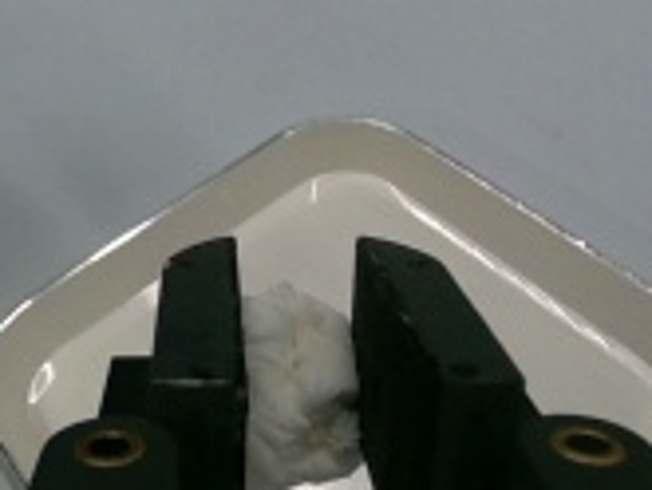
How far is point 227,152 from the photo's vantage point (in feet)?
0.985

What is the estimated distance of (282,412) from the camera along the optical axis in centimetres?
9.1

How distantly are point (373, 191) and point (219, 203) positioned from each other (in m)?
0.049

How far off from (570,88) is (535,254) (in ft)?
0.277

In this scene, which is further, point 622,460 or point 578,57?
point 578,57

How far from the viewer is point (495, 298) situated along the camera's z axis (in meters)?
0.244

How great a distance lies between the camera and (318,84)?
318 millimetres

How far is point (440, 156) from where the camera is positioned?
259 mm

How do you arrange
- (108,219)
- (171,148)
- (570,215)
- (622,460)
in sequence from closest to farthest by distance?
(622,460)
(570,215)
(108,219)
(171,148)

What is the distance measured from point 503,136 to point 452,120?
18 millimetres

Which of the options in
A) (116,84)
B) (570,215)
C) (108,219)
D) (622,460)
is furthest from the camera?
(116,84)

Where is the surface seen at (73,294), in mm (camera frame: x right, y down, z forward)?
(-74, 14, 244)

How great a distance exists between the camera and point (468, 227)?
10.15 inches

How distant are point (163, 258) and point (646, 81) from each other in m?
0.170

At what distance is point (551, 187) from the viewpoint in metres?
0.272

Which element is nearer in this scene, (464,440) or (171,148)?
(464,440)

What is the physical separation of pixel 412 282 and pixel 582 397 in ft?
0.468

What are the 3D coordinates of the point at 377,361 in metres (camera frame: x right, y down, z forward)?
(0.005, 0.012, 0.092)

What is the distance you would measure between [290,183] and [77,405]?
0.319ft

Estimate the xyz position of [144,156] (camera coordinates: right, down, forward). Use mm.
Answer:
(-66, -32, 303)

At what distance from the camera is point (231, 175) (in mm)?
265

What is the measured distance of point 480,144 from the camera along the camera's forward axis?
288 mm

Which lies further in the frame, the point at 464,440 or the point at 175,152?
the point at 175,152
